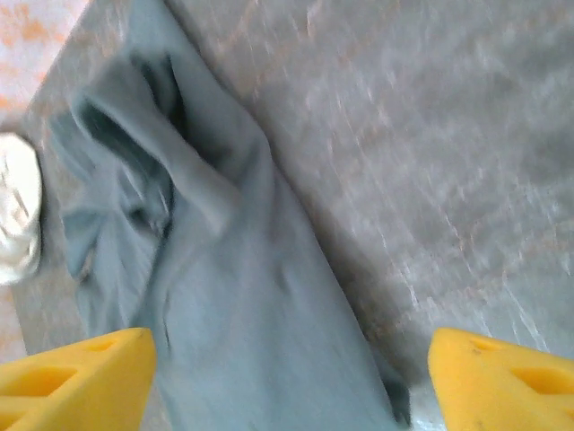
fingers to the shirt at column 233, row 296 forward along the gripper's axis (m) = 0.079
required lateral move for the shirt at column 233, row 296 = left
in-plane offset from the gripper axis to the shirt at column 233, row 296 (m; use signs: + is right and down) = -0.031, 0.049
